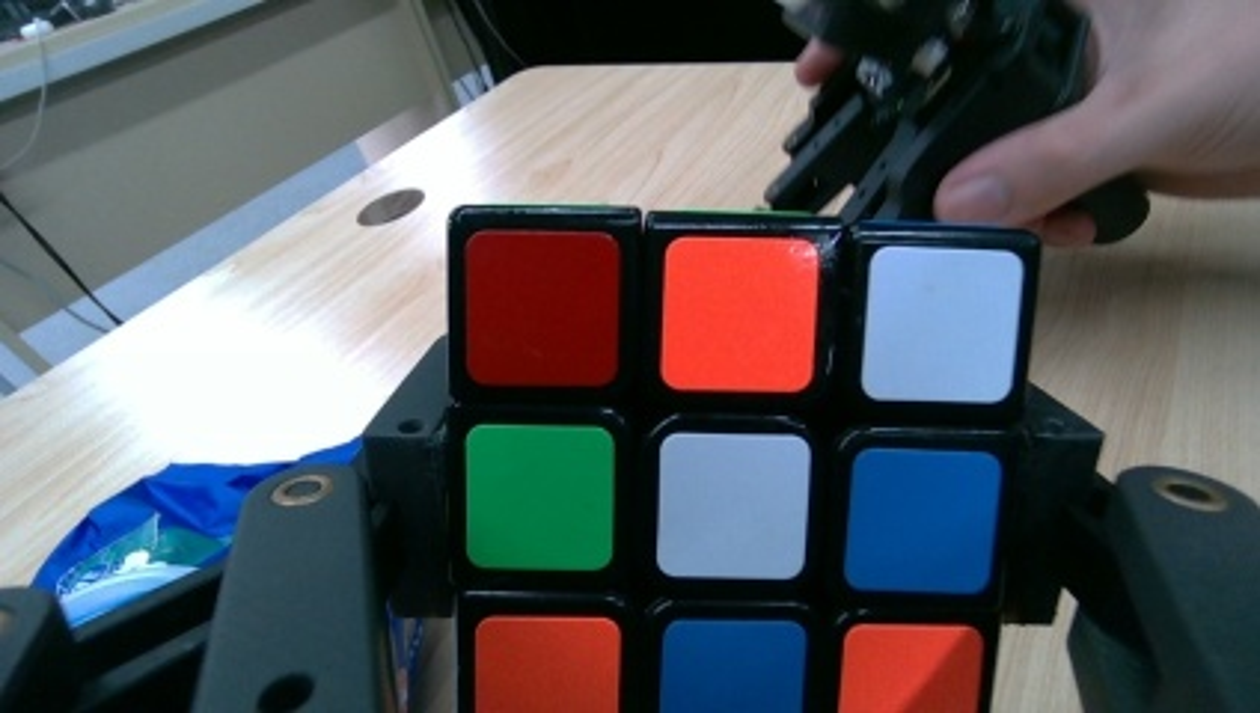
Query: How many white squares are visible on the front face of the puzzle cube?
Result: Two white squares are visible on the front face.
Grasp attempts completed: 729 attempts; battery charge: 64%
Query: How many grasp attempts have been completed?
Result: A total of 729 grasp attempts have been completed.
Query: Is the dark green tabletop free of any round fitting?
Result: The tabletop is light wood rather than dark green, and it does have a round fitting in it.
Query: How wide does the cube at (735, 479) measure?
Result: The cube at (735, 479): about 1.6 cm.
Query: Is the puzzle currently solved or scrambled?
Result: The puzzle is scrambled.
